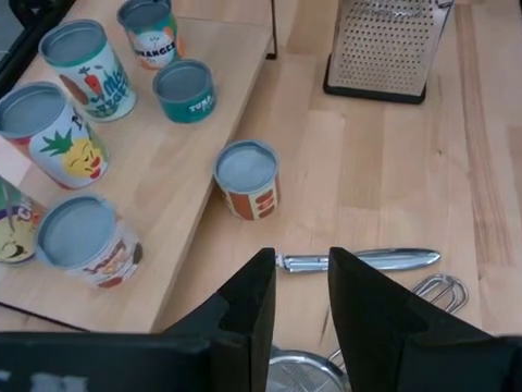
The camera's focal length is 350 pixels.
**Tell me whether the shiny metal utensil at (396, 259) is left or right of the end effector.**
Right.

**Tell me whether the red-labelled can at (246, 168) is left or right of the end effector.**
Left.

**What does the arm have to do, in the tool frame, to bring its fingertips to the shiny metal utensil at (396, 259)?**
Right 114 millimetres, then down 115 millimetres, then forward 204 millimetres.

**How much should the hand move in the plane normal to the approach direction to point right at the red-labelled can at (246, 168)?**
Left 32 millimetres, then down 35 millimetres.

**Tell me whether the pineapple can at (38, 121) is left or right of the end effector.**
Left.

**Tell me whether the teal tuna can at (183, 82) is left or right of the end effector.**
Left.

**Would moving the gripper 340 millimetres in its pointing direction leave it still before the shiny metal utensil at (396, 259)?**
No.

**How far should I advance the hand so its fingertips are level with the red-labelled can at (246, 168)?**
246 millimetres.

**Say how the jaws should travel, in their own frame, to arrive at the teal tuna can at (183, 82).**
Left 103 millimetres, then up 45 millimetres, then forward 305 millimetres.

